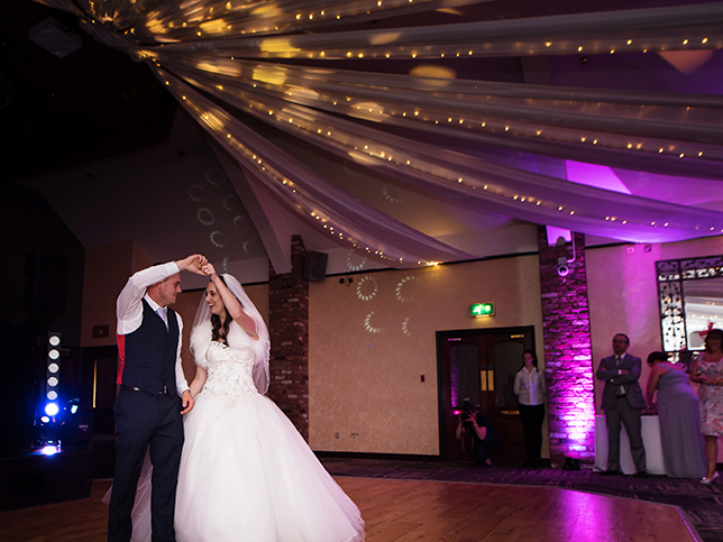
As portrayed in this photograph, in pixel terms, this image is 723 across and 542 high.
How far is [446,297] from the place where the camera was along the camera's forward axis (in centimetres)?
832

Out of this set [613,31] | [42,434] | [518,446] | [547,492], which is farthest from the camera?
[518,446]

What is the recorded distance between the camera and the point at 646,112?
292 centimetres

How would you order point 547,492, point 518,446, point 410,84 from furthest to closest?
point 518,446 > point 547,492 > point 410,84

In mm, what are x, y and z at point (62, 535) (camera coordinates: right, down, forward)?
(-1765, 1563, 3358)

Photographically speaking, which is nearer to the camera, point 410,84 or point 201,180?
point 410,84

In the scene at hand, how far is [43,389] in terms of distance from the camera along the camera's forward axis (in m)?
6.30

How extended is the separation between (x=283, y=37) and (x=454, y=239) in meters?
5.48

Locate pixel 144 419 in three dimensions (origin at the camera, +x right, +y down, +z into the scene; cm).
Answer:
(-101, 69, 267)

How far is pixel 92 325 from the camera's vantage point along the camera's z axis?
10.6 meters

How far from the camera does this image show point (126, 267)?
10330 millimetres

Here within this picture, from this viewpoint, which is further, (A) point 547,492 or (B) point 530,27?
(A) point 547,492

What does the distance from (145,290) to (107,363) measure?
8.61 metres

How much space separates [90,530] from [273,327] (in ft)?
19.1

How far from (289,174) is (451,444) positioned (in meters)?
4.90

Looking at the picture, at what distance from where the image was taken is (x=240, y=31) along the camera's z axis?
10.5 ft

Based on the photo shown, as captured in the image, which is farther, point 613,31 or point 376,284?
point 376,284

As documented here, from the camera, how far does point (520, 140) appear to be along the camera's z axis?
358 cm

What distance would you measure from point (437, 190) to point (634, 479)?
3.63 metres

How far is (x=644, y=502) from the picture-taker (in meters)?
4.39

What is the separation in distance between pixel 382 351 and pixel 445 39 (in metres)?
6.24

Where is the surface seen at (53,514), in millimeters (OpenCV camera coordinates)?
(-2184, 1727, 4039)

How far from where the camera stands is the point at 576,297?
7086mm
